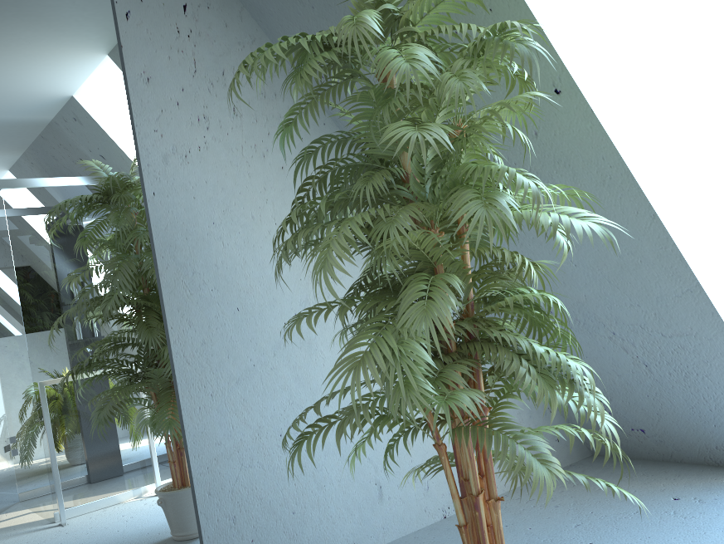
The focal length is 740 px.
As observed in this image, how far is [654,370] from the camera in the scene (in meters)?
3.18

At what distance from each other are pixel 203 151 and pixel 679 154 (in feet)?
5.80

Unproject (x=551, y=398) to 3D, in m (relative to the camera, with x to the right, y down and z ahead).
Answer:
(0.46, 0.31, 1.78)

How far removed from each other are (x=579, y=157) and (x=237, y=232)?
130 centimetres

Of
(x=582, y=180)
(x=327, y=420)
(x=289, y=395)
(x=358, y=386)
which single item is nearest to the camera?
(x=358, y=386)

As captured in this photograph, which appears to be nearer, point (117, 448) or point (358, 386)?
point (358, 386)

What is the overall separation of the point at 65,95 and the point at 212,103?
1.80 ft

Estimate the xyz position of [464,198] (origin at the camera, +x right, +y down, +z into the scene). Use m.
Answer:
(0.23, -0.17, 1.66)

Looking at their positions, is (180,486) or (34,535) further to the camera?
(180,486)

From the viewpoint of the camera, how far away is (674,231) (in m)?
2.63

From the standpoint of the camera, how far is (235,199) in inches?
113

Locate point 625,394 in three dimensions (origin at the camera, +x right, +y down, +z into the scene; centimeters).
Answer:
(122, 57, 341)

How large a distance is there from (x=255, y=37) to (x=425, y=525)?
2.20 meters

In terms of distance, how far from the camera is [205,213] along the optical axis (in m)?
2.78

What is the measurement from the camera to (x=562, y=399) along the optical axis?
1802mm

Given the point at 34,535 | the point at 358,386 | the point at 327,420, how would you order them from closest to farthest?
the point at 358,386 → the point at 327,420 → the point at 34,535

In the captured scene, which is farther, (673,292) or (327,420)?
(673,292)

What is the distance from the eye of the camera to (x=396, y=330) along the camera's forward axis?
172cm

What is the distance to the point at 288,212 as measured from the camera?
3.00m

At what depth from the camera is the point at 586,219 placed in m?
1.70

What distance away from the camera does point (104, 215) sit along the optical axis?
2.57 m

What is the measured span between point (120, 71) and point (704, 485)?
2.92m

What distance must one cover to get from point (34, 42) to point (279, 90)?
94cm
